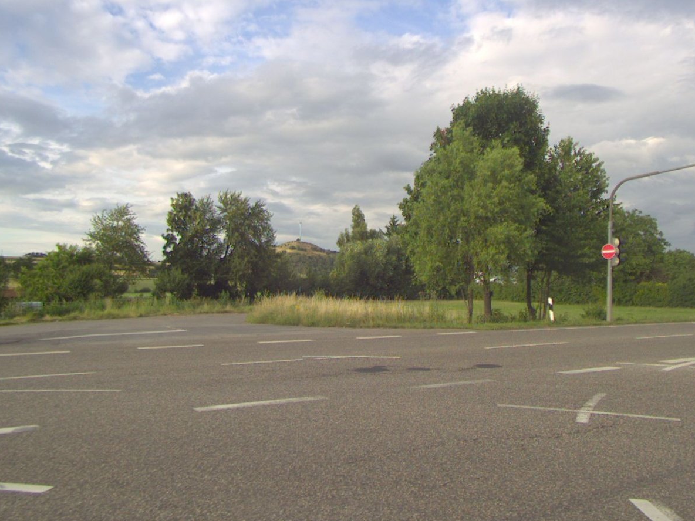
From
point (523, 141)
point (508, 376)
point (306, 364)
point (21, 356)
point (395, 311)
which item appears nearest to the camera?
point (508, 376)

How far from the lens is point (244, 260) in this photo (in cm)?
7309

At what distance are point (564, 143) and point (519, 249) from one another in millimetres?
7931

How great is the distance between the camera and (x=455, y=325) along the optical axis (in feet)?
63.6

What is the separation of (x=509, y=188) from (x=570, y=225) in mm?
4414

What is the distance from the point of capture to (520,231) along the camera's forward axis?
84.3 feet

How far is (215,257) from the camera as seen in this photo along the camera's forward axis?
73.8m

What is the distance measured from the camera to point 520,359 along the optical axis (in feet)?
35.4

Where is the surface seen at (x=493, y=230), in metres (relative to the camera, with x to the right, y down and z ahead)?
(6.24, -1.22, 25.13)

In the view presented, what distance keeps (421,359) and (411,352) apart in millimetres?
1038

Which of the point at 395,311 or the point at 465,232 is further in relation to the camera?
the point at 465,232

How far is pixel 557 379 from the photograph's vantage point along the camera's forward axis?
852 cm

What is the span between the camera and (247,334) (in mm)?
15724

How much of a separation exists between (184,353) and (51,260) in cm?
3391

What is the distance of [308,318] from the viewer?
69.6 ft

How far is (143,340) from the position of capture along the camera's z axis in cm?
1408

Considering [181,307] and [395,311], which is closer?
[395,311]

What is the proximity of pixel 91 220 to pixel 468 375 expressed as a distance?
64.5m

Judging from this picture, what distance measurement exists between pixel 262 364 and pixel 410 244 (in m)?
18.8

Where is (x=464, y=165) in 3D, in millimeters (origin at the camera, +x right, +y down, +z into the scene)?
(5398, -4229, 27123)

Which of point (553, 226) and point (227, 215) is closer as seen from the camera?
point (553, 226)

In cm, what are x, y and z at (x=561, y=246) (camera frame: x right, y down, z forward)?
(1035, -63, 2852)

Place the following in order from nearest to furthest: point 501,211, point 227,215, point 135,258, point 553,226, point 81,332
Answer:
point 81,332
point 501,211
point 553,226
point 135,258
point 227,215
